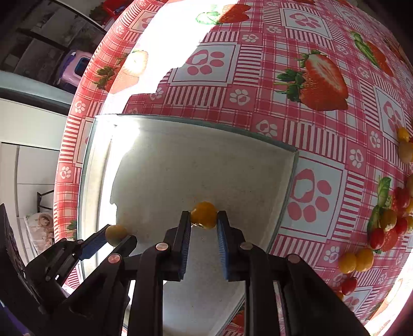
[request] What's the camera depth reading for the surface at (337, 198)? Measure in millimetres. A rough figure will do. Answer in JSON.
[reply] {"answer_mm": 102}
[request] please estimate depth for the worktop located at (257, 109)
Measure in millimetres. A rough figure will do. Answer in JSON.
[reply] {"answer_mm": 129}
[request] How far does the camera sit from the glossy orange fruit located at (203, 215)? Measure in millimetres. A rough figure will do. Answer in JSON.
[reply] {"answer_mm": 120}
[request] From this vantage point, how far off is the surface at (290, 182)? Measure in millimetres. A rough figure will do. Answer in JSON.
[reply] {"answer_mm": 90}
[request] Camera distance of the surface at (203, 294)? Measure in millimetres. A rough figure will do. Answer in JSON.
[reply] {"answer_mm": 135}
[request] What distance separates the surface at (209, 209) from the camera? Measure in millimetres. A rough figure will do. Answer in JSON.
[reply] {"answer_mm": 123}
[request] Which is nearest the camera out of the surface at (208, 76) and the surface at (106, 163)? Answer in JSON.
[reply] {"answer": "surface at (208, 76)"}
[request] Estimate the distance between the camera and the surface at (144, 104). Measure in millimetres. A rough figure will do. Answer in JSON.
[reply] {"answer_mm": 170}
